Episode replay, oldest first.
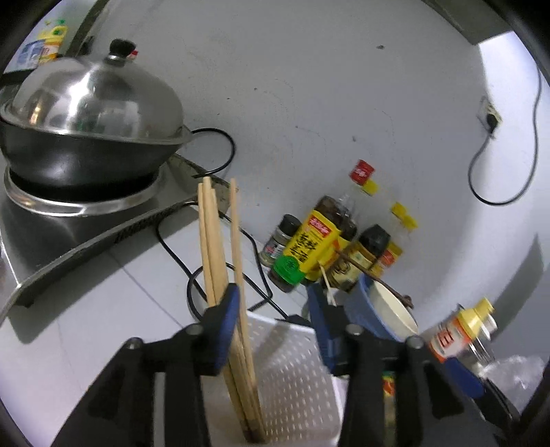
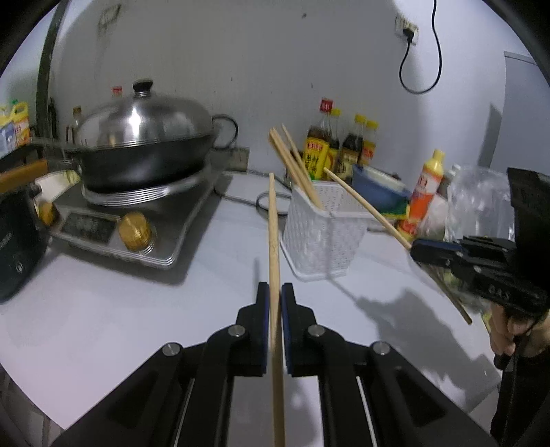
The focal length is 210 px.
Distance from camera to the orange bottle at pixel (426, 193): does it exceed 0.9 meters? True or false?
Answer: False
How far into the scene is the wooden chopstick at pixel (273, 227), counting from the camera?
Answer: Around 0.161 meters.
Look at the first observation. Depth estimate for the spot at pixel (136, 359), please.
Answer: The spot at pixel (136, 359) sits about 0.056 meters away.
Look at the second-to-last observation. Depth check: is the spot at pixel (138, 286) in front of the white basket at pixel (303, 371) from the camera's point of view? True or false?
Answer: False
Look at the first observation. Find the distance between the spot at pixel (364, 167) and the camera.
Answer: It's roughly 0.291 meters from the lens.
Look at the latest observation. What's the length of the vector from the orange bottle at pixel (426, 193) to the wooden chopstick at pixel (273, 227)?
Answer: roughly 0.413 meters
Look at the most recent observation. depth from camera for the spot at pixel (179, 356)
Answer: Estimated at 0.064 meters.
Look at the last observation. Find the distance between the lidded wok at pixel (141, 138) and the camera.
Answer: About 0.229 meters.
